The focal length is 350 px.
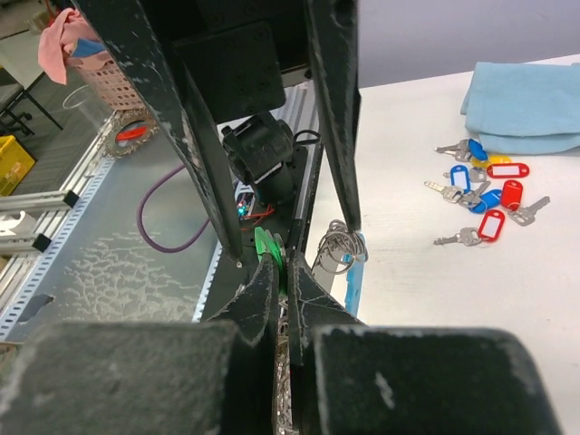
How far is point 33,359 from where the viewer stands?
3.3 cm

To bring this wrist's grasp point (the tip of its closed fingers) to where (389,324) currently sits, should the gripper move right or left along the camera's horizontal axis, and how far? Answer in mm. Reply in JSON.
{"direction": "right", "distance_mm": 113}

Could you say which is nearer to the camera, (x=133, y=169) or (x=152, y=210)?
(x=152, y=210)

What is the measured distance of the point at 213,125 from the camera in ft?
0.517

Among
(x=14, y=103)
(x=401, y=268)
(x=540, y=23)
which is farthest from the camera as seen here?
(x=14, y=103)

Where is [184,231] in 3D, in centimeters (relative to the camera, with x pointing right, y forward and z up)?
(-17.2, 57.8, -2.1)

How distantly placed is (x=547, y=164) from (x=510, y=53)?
27.9 cm

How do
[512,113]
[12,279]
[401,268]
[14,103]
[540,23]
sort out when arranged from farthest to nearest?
[14,103], [12,279], [540,23], [512,113], [401,268]

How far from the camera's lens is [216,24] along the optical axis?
0.138 meters

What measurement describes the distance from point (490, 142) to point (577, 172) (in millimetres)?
106

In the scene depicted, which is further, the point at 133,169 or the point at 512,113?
the point at 133,169

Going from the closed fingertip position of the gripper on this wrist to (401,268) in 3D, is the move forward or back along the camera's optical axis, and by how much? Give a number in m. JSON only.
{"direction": "forward", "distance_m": 0.279}

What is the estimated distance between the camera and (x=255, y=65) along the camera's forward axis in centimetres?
15.7

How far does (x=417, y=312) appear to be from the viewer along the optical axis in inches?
15.45

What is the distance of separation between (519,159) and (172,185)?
0.560m

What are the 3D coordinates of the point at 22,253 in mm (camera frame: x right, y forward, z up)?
(-514, 672, -67)

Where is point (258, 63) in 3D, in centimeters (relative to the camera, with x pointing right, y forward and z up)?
(-1.4, 15.7, 6.9)

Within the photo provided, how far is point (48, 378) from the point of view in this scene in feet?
0.103

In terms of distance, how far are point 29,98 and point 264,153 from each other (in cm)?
331.7

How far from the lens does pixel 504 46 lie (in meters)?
0.606

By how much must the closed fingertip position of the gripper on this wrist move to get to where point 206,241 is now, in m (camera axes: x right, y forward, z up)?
(-0.128, 0.401, -0.019)

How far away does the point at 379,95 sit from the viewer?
634mm

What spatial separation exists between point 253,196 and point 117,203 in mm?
294

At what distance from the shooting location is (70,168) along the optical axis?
2.484 metres

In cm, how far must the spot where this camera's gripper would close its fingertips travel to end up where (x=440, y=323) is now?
29.7

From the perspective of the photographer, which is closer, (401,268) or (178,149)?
(178,149)

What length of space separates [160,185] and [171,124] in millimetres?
582
